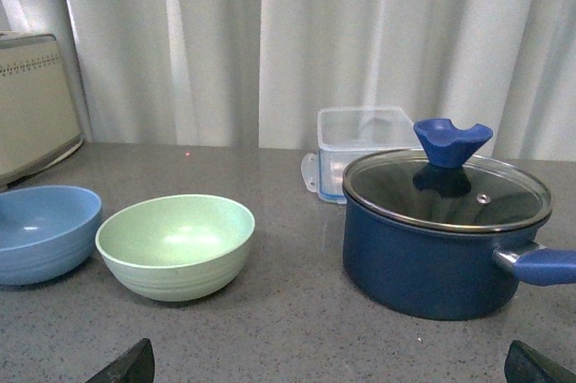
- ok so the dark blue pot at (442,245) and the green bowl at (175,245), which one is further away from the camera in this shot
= green bowl
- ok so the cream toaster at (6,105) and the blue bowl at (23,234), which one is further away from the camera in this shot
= cream toaster
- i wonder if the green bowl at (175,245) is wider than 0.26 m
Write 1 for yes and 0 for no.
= 0
